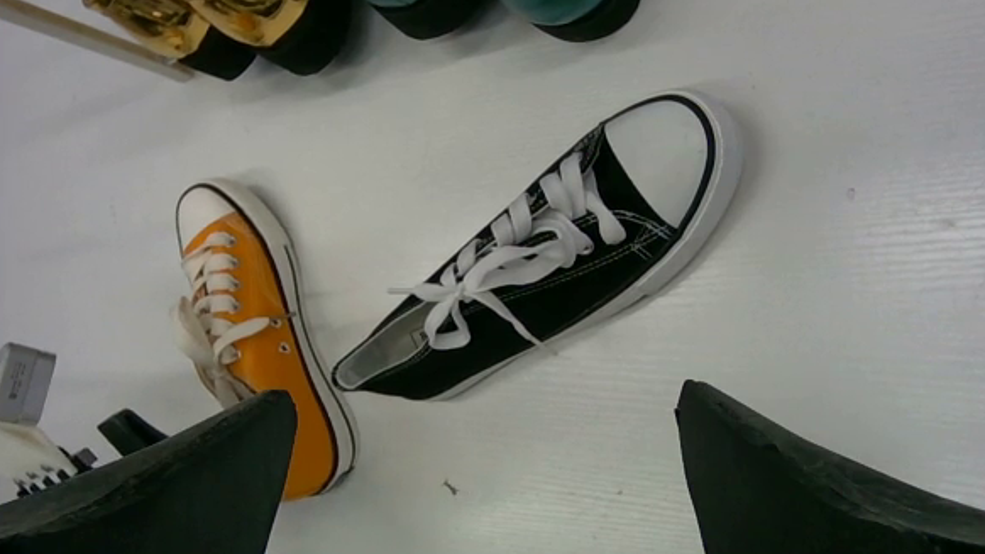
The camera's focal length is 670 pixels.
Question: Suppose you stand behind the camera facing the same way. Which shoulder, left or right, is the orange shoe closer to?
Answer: Left

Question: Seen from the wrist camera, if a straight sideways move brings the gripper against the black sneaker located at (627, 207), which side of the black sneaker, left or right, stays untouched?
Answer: Right

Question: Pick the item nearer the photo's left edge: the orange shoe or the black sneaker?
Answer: The orange shoe

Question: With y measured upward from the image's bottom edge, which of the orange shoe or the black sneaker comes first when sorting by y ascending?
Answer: The orange shoe

